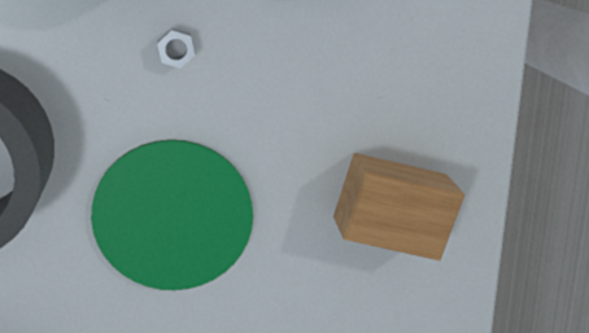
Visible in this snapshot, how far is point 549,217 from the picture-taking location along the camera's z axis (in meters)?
0.841

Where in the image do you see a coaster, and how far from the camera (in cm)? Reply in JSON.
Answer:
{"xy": [171, 214], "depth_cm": 45.8}

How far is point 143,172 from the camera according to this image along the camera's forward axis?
0.447 m

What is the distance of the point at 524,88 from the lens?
2.913 feet

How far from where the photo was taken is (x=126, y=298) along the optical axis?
18.84 inches

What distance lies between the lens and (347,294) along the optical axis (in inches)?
19.61

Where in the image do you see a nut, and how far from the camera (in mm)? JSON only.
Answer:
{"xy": [171, 58], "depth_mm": 420}

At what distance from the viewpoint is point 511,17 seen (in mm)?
449

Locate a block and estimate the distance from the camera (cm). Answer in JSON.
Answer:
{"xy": [397, 206], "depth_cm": 44.2}

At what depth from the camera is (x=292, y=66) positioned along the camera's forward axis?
0.441 meters
